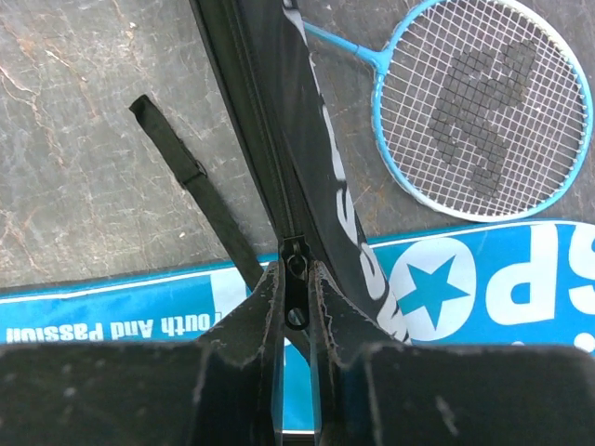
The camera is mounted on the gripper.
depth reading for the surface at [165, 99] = 323 millimetres
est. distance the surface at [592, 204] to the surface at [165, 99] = 436 millimetres
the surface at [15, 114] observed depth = 304 millimetres
